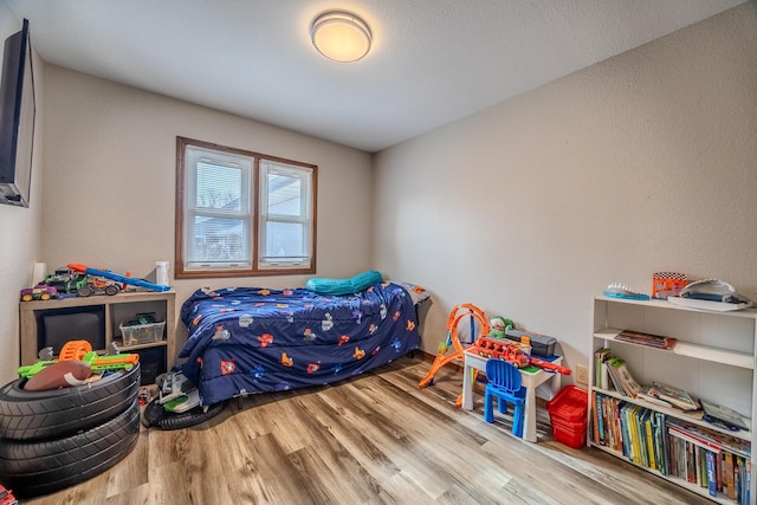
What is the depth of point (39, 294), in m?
1.81
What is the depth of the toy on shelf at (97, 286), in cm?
205.1
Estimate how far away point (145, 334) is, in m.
2.19
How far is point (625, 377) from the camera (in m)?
1.70
